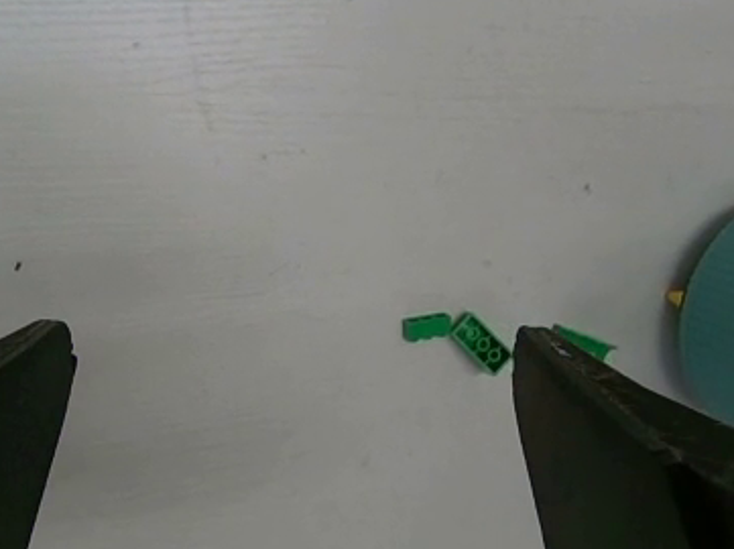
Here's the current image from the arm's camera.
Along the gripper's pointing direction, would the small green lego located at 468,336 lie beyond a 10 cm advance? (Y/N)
Y.
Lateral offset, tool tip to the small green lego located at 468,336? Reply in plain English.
Estimate: 8.3 cm right.
